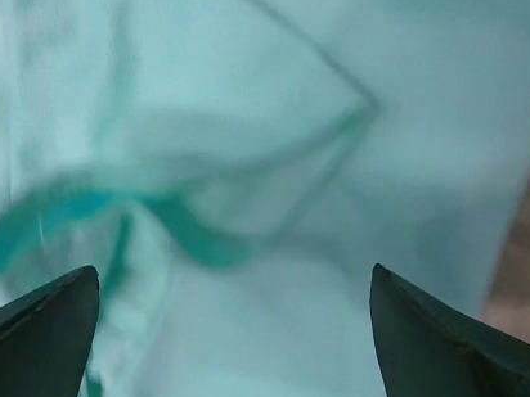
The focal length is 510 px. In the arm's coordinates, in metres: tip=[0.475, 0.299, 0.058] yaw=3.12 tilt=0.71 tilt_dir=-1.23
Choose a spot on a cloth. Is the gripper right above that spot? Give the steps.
Cloth: pixel (229, 109)
Spot straight below the gripper: (268, 244)
Error right in the picture ≈ -0.014 m
Error up in the picture ≈ 0.049 m
Picture right, in the arm's axes = (cos(yaw), sin(yaw)) = (cos(3.12), sin(3.12)) = (-1.000, 0.022)
Picture up, in the arm's axes = (-sin(yaw), cos(yaw)) = (-0.022, -1.000)
Move = error right × picture right + error up × picture up = -0.014 × (-1.000, 0.022) + 0.049 × (-0.022, -1.000) = (0.013, -0.049) m
Target = tip + move = (0.475, 0.299) + (0.013, -0.049) = (0.488, 0.250) m
Distance to move = √(0.013² + (-0.049)²) = 0.051 m
Lined up (within 0.02 m)? 0.051 ≥ 0.02, so no
